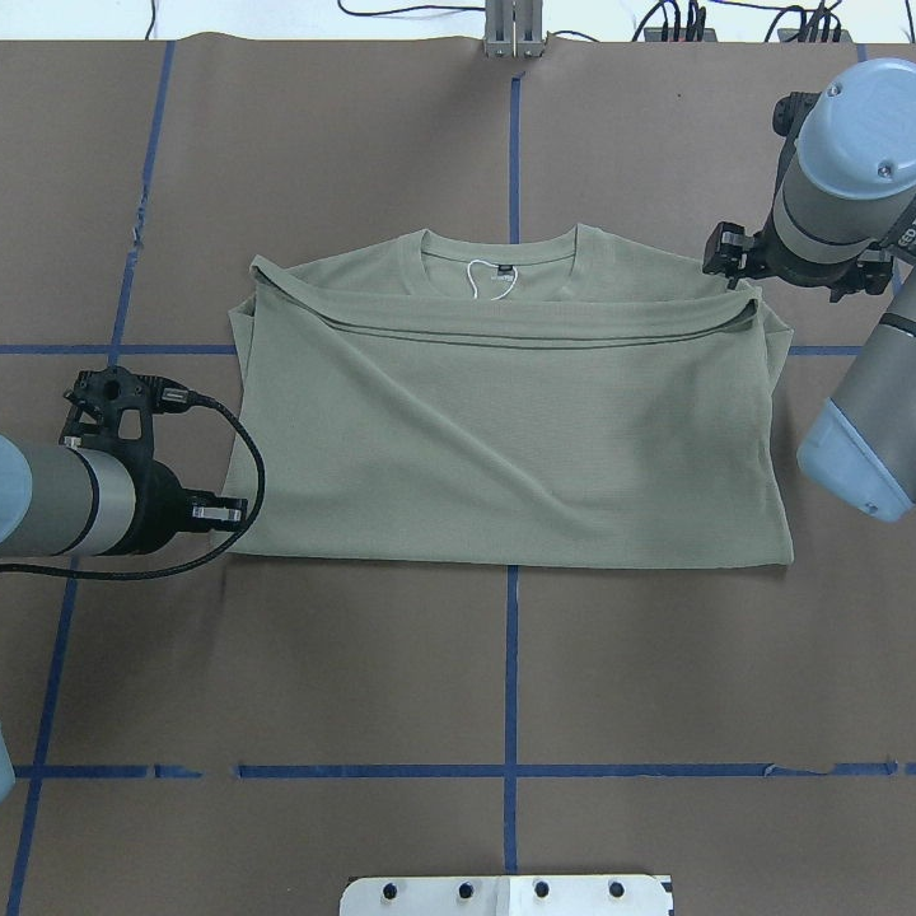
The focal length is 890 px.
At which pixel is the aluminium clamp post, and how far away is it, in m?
(513, 27), 0.990 m
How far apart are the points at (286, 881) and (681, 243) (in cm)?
70.9
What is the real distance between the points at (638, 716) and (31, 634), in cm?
54.4
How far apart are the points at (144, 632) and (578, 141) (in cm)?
67.4
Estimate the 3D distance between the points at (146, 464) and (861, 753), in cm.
62.9
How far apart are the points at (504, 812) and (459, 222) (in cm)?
58.8
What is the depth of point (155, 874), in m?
0.73
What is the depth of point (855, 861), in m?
0.74
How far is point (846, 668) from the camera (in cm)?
79.1
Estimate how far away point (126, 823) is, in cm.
73.8
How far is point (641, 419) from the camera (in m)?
0.86
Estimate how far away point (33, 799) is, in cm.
74.1
